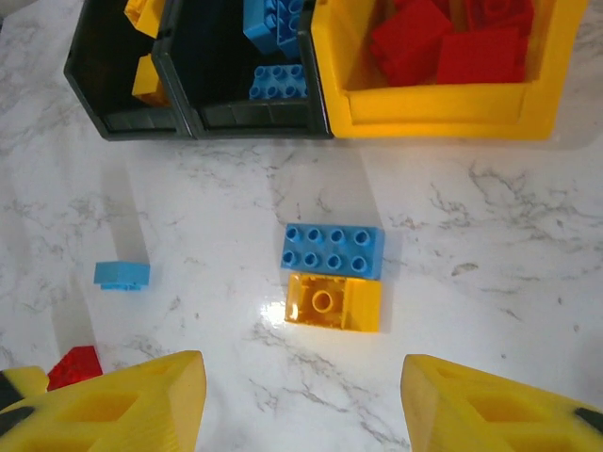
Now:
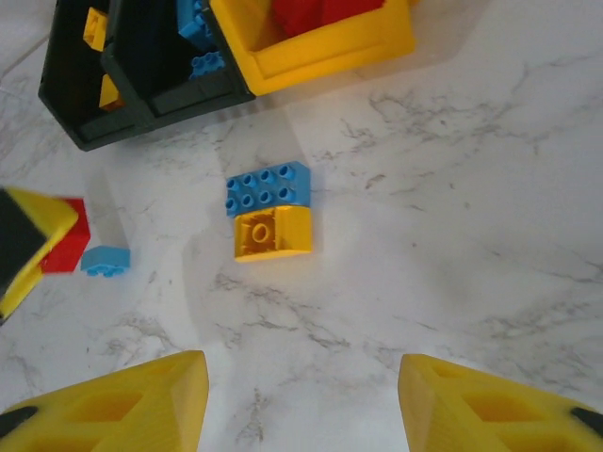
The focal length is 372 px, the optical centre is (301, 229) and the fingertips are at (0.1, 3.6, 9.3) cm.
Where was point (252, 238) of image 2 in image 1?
[311, 304]
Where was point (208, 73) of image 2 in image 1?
[279, 95]
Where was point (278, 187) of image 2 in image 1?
[352, 255]
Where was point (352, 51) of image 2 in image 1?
[474, 122]
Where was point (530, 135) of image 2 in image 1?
out of view
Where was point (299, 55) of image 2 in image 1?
[404, 108]
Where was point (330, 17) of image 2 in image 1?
[449, 72]
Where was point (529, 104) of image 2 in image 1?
out of view
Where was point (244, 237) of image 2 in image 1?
[301, 301]
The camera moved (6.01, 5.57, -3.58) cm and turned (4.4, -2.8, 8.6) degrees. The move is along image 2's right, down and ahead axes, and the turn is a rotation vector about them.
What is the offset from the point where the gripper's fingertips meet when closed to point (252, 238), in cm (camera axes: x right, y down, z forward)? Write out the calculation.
Match in image 1: (311, 304)
Lens distortion: small
Without the rotation = (311, 304) rotated by (-4.4, 2.8, -8.6) degrees = (343, 331)
Disparity in y = 331 - 238 = 93 px
Pixels from centre = 331 - 229 = 102 px
Depth = (focal length · move down - pixels from centre · move ahead) / disparity = (372 · 5.57 - 102 · (-3.58)) / 93 = (2072.04 - (-365.16)) / 93 = 2437.2 / 93 = 26.2 cm
Right of the camera = (x - centre x) · depth / focal length = (252 - 301) · 26.2 / 372 = -3.5 cm
Down from the camera = (y - centre y) · depth / focal length = (238 - 229) · 26.2 / 372 = 0.6 cm
Offset = (right, down, depth) - fingertips = (-3.5, 0.6, 26.2) - (0.1, 3.6, 9.3) = (-3.6, -3.0, 16.9) cm
Is that point where the fingertips would close? no
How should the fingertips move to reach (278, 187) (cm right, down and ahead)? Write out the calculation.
Match in image 1: (352, 255)
Lens distortion: small
Without the rotation = (352, 255) rotated by (-4.4, 2.8, -8.6) degrees = (377, 275)
Disparity in x = 377 - 278 = 99 px
Pixels from centre = 377 - 301 = 76 px
Depth = (focal length · move right - pixels from centre · move ahead) / disparity = (372 · 6.01 - 76 · (-3.58)) / 99 = (2235.72 - (-272.08)) / 99 = 2507.8 / 99 = 25.3 cm
Right of the camera = (x - centre x) · depth / focal length = (278 - 301) · 25.3 / 372 = -1.6 cm
Down from the camera = (y - centre y) · depth / focal length = (187 - 229) · 25.3 / 372 = -2.9 cm
Offset = (right, down, depth) - fingertips = (-1.6, -2.9, 25.3) - (0.1, 3.6, 9.3) = (-1.7, -6.5, 16.0) cm
Is that point where the fingertips would close? no
